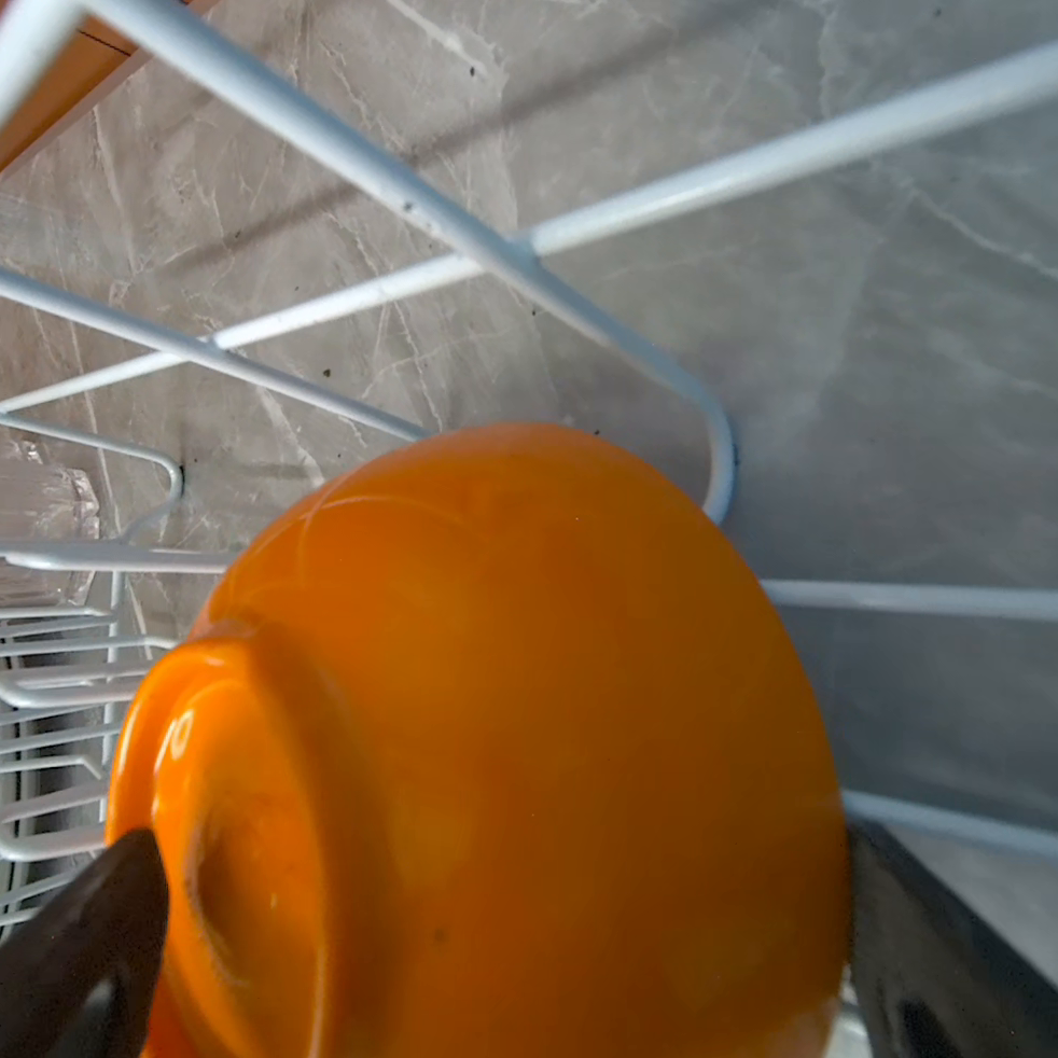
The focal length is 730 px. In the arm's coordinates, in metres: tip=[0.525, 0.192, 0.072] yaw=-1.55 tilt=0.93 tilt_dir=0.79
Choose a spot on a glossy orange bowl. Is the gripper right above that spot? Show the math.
Glossy orange bowl: at (476, 761)
Where the gripper would land: (491, 865)
Gap right in the image ≈ 0.014 m (measured in the arm's xy plane; from this camera angle, the point appears left of the landing spot)
Gap up in the image ≈ 0.017 m
Image right, in the arm's axes = (cos(yaw), sin(yaw)) = (cos(-1.55), sin(-1.55)) = (0.021, -1.000)
Image up, in the arm's axes = (-sin(yaw), cos(yaw)) = (1.000, 0.021)
Move = gap right × image right + gap up × image up = 0.014 × (0.021, -1.000) + 0.017 × (1.000, 0.021) = (0.017, -0.014) m
Goal = tip + move = (0.525, 0.192) + (0.017, -0.014) = (0.542, 0.178) m
Distance to move = √(0.017² + (-0.014)²) = 0.022 m
Lined up (within 0.02 m)? 0.022 ≥ 0.02, so no
